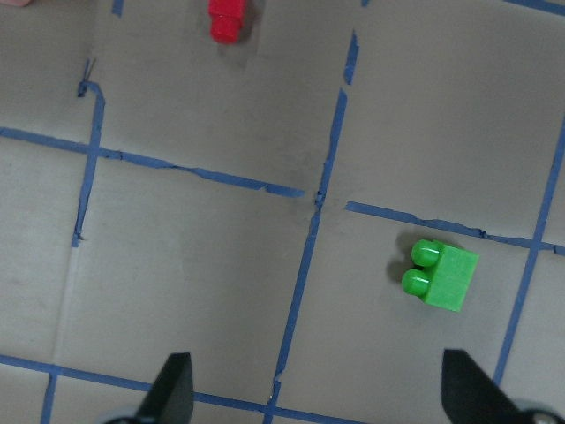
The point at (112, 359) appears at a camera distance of 0.447 metres.
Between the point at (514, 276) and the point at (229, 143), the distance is 0.339 metres.
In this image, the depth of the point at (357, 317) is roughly 0.449 metres.
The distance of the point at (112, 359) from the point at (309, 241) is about 0.250 metres.
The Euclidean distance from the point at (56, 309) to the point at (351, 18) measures 0.433 metres.
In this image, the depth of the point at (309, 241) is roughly 0.438 metres.
